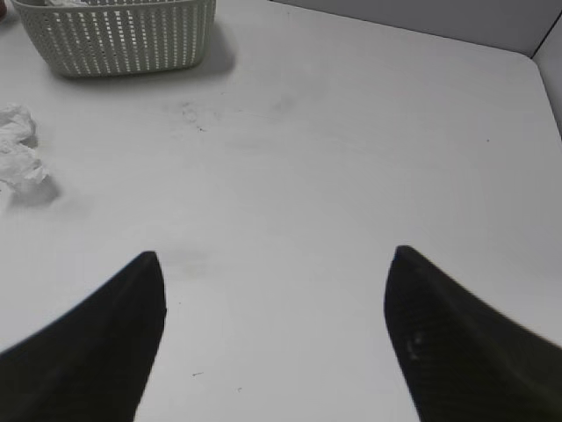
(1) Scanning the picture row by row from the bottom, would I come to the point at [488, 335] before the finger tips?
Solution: yes
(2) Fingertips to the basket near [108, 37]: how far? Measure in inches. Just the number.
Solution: 16.1
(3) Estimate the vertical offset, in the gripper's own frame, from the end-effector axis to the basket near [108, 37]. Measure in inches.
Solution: 1.4 up
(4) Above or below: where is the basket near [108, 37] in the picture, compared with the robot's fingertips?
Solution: above
